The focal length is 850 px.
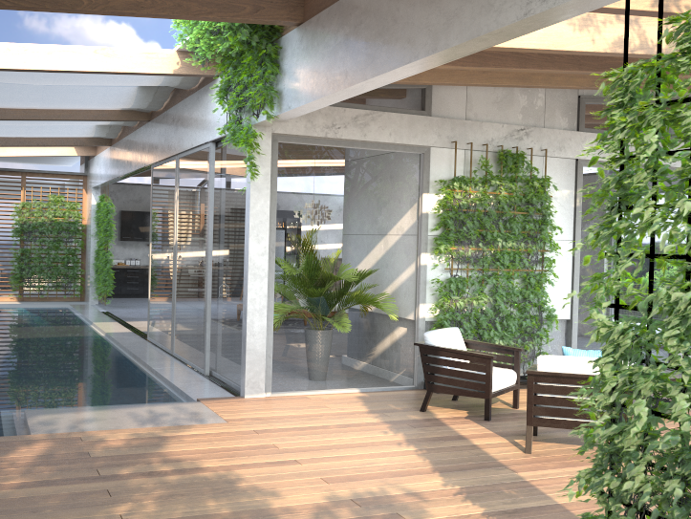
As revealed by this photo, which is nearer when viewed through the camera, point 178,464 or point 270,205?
point 178,464

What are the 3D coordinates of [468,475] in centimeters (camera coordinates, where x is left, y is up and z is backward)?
(-85, -148, -580)

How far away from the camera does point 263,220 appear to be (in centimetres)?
847

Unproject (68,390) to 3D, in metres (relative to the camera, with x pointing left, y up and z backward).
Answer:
(2.96, -1.40, -9.10)

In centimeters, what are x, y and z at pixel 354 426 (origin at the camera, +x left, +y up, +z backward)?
(-7, -143, -725)

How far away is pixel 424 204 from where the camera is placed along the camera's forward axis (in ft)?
30.2

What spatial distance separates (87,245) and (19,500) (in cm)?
1622

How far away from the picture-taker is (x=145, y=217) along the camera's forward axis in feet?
74.5

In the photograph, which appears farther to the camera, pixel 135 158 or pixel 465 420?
pixel 135 158

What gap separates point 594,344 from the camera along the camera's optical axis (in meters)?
10.2

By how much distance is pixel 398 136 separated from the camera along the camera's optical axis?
9.04 meters

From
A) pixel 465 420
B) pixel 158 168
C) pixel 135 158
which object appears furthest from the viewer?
pixel 135 158

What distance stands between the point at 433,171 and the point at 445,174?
0.51 ft

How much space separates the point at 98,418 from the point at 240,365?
6.23 feet

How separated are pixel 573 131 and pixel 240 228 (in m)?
4.10

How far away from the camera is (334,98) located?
6.72 m

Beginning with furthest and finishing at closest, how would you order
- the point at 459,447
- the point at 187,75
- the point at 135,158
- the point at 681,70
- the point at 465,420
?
1. the point at 135,158
2. the point at 187,75
3. the point at 465,420
4. the point at 459,447
5. the point at 681,70

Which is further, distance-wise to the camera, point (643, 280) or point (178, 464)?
point (178, 464)

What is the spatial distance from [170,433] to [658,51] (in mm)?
4842

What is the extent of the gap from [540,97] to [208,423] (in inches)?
213

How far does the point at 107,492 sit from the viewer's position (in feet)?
17.1

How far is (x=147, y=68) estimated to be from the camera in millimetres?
9248

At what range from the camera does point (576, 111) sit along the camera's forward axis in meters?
10.0
